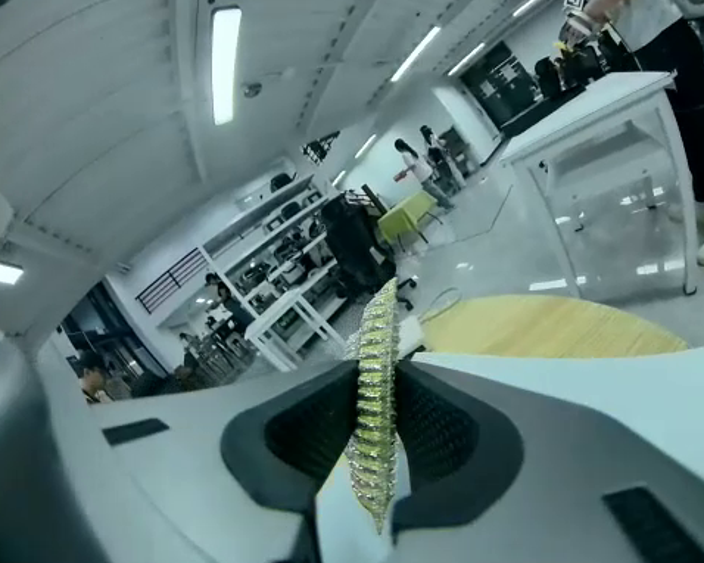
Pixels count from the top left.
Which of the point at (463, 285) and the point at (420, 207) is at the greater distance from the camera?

the point at (420, 207)

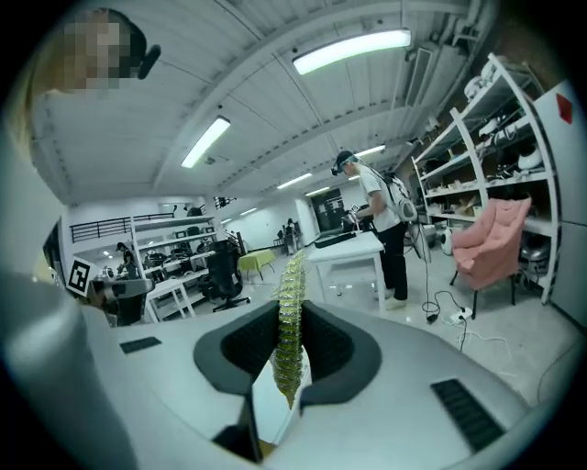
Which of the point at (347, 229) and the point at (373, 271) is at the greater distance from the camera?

the point at (347, 229)

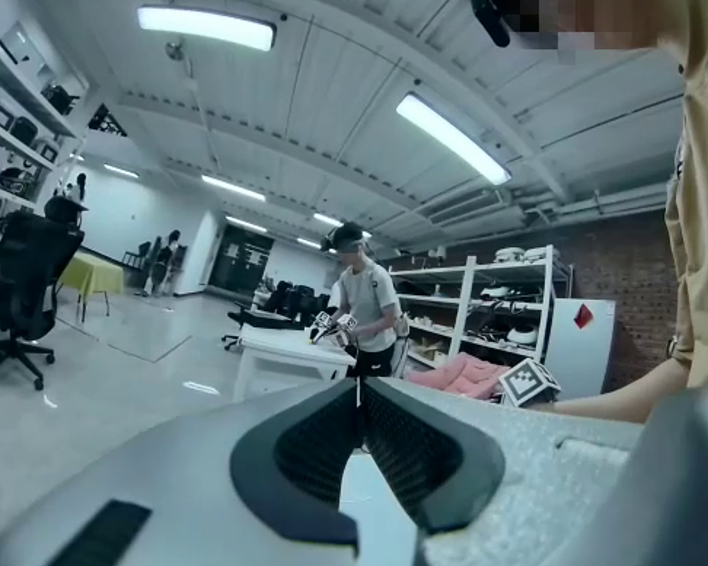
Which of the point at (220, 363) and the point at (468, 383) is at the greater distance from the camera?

the point at (220, 363)

